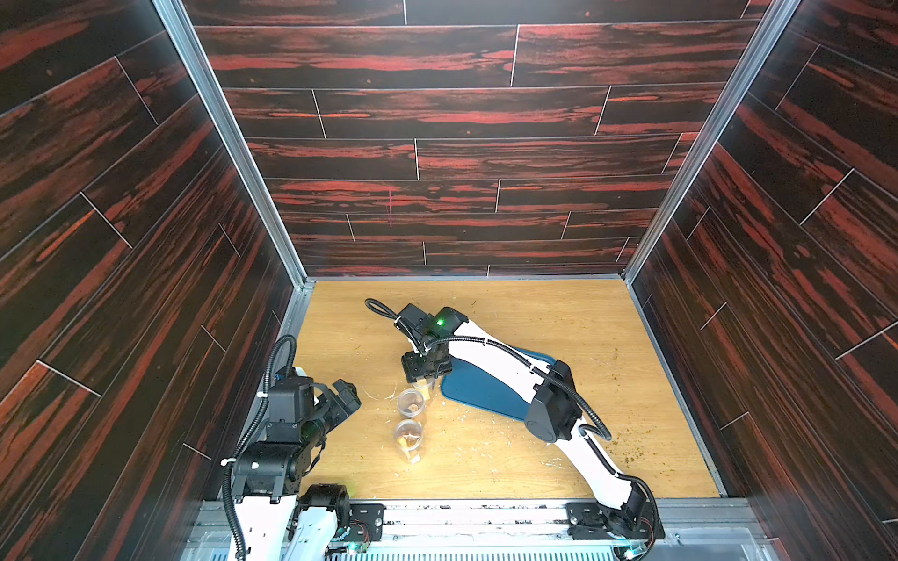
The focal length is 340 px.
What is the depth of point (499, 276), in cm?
123.6
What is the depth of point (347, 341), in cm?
106.6
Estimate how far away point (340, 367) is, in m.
1.01
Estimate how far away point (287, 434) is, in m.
0.51
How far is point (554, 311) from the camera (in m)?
1.14
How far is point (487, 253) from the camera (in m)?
1.16
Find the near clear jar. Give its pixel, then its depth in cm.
(409, 434), 79.1 cm
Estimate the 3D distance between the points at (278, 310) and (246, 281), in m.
0.21
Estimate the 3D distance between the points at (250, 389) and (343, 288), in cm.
43.0
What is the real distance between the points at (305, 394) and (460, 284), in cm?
74.6
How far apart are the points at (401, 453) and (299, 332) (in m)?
0.54
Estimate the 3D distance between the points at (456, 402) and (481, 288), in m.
0.45
